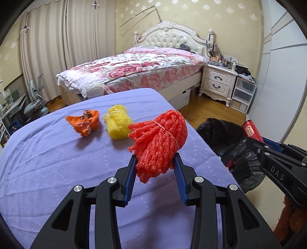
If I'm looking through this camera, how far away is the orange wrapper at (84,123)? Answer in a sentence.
I'd estimate 8.2 in.

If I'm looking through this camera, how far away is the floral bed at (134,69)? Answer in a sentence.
I'd estimate 28.4 in.

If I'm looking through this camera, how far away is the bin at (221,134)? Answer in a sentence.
I'd estimate 15.7 in.

